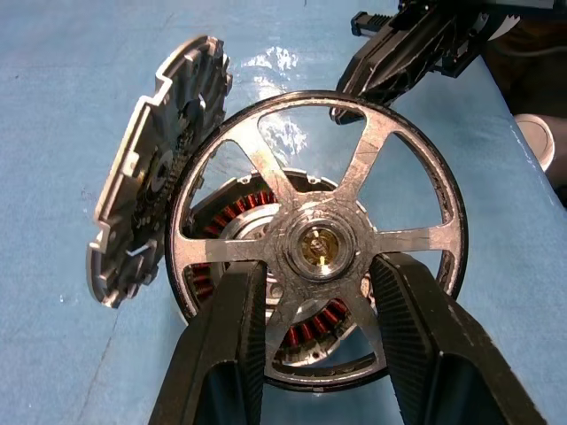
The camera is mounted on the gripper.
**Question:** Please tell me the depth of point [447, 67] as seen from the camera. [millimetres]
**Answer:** 186 millimetres, roughly.

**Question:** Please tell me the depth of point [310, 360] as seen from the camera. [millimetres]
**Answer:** 133 millimetres, roughly.

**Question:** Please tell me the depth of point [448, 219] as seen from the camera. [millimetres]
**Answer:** 96 millimetres, roughly.

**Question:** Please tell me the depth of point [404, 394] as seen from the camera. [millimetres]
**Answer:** 73 millimetres, roughly.

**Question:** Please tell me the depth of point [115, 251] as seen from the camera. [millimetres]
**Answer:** 96 millimetres, roughly.

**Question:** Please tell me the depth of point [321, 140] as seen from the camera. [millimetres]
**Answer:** 217 millimetres, roughly.

